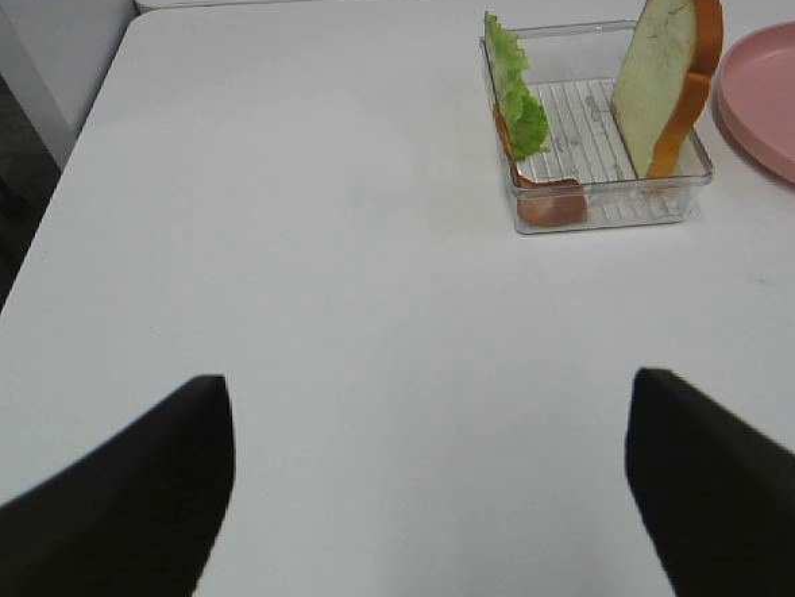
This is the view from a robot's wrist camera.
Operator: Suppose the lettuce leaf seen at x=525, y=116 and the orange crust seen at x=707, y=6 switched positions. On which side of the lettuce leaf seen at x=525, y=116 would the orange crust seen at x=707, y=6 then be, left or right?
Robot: left
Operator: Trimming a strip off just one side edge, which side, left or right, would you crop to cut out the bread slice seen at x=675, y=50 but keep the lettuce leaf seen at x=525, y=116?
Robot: right
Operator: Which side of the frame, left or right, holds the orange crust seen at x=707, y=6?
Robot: right
